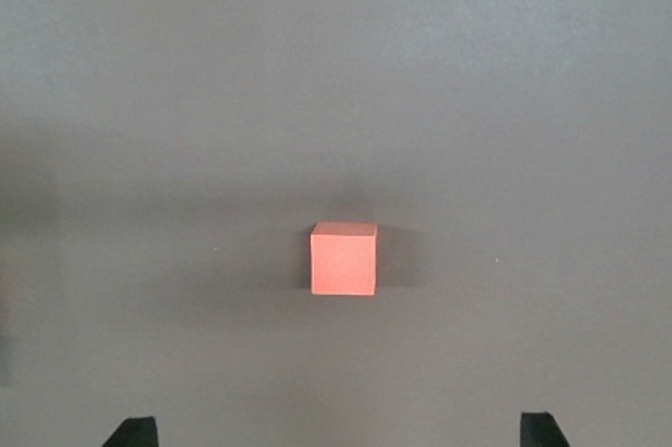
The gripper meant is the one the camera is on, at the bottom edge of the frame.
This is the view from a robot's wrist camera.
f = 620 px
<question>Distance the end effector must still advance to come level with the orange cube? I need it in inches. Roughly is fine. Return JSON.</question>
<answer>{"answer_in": 17}</answer>
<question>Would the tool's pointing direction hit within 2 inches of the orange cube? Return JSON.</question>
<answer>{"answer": true}</answer>
